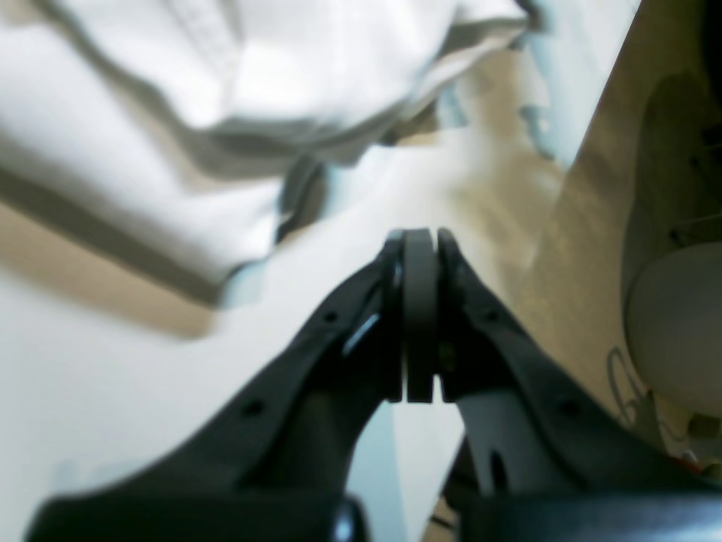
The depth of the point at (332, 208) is 15.3cm.
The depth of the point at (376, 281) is 9.8cm.
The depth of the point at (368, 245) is 15.6cm.
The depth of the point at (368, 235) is 15.7cm.
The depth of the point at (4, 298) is 11.7cm.
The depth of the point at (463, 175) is 17.8cm.
